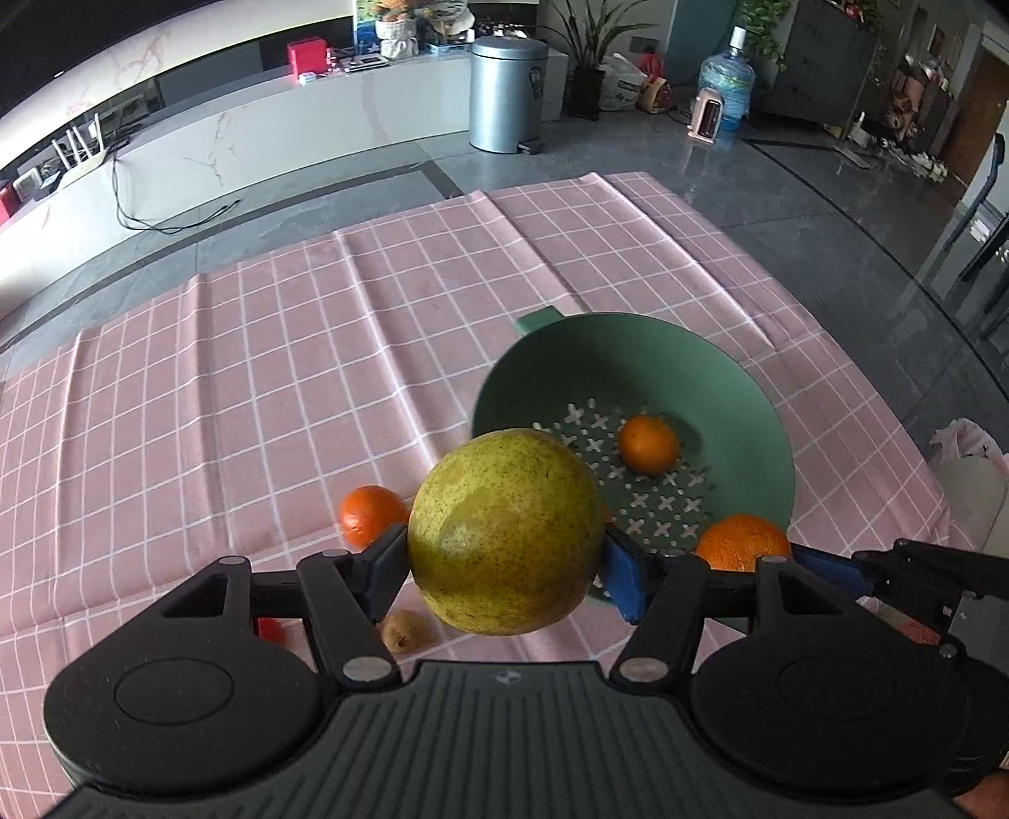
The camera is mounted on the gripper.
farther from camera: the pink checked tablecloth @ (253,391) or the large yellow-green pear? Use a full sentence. Given the pink checked tablecloth and the large yellow-green pear, the farther one from the lens is the pink checked tablecloth.
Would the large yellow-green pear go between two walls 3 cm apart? no
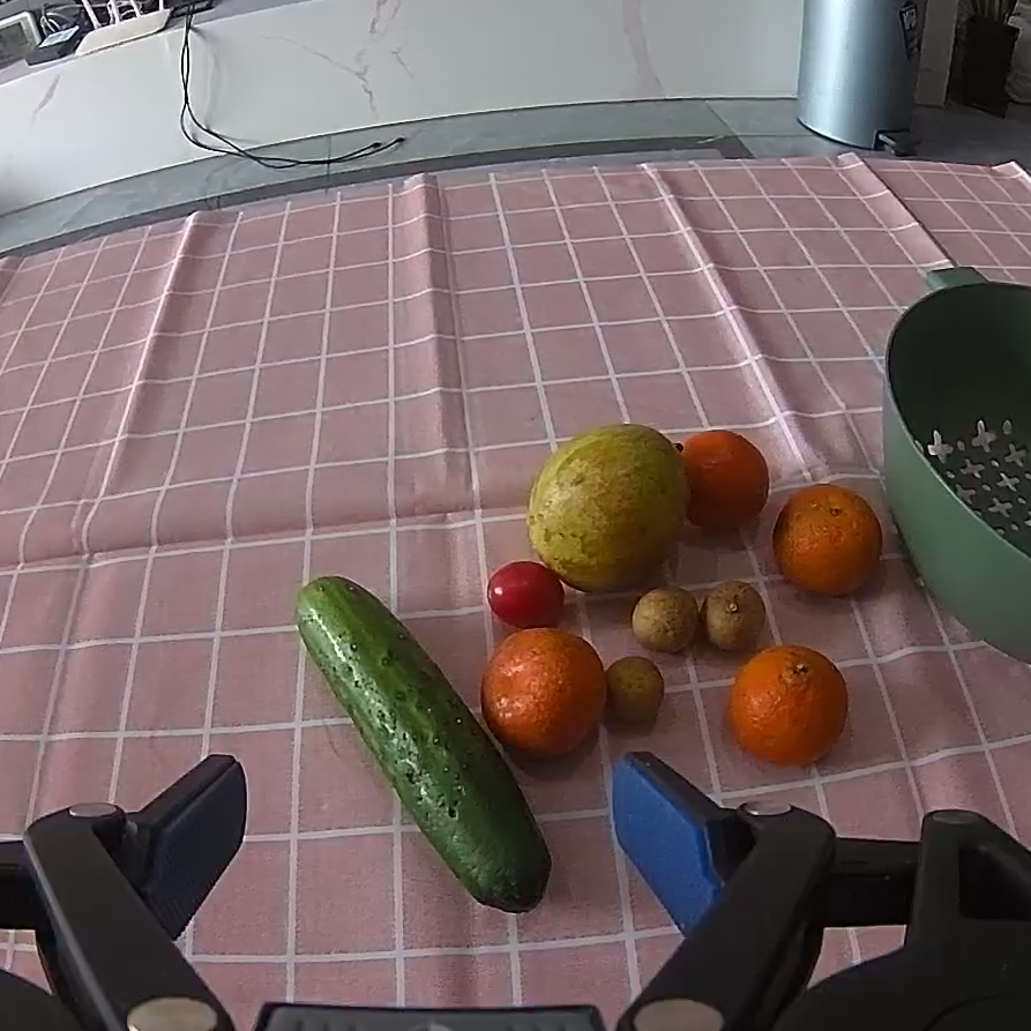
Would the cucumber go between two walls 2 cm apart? no
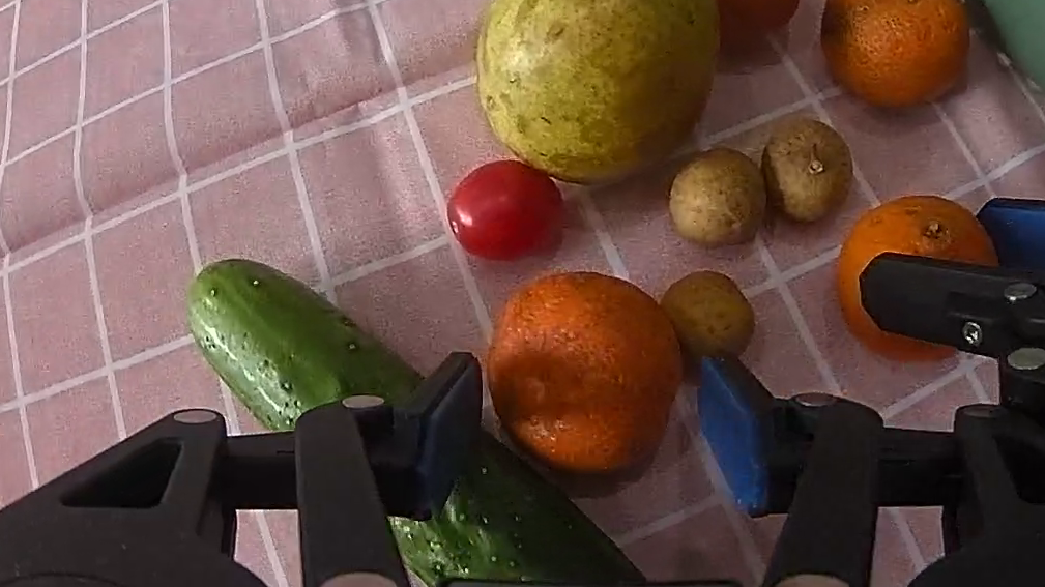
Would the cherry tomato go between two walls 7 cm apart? yes
